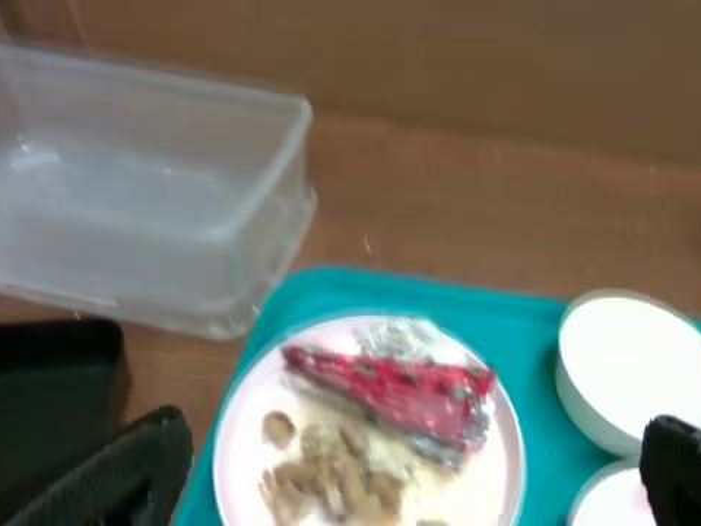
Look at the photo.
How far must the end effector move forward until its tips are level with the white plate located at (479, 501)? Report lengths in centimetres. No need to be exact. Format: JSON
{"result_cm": 12}
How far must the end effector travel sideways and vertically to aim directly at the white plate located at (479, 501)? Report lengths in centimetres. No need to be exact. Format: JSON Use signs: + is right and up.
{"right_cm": 4, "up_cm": -18}
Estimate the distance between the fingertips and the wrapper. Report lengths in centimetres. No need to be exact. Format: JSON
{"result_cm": 19}
